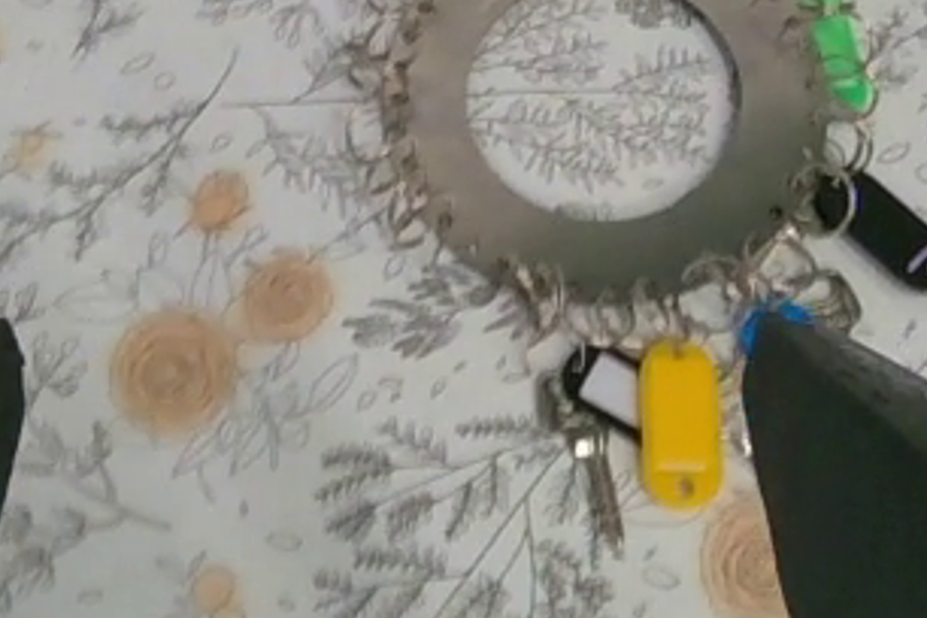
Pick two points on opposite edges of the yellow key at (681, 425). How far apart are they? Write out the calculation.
True size ≈ 4.7 cm
Edge pixels: (681, 343), (681, 510)
Size in the image = 510 - 343 = 167 px
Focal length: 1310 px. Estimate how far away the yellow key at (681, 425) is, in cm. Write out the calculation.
Depth = focal length * true size / size in the image = 1310 * 4.7 / 167 = 36.9 cm
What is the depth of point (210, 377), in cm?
39.4
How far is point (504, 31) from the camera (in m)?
0.431
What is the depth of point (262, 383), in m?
0.392
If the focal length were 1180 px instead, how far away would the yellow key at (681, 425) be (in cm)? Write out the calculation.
Depth = focal length * true size / size in the image = 1180 * 4.7 / 167 = 33.2 cm
